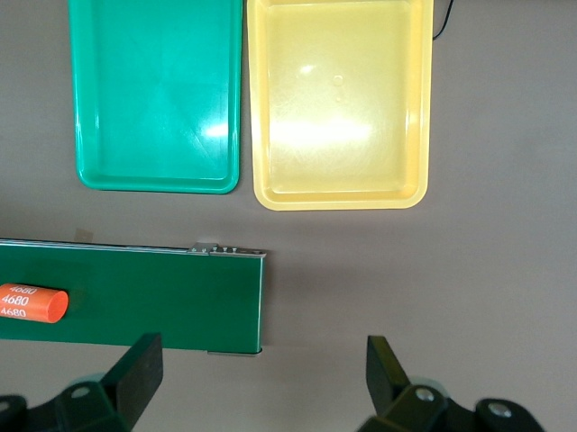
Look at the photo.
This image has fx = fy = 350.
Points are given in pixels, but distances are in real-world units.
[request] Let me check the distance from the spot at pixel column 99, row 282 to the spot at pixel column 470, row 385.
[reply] 63.3 centimeters
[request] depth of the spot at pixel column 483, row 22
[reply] I'd say 52.0 centimeters.
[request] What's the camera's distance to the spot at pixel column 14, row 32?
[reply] I'd say 53.5 centimeters.
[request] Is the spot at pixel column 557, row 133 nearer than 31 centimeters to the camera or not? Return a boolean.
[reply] false
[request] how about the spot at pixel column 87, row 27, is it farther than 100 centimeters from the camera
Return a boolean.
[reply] false
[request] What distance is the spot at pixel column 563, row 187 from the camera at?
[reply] Depth: 55.0 centimeters.
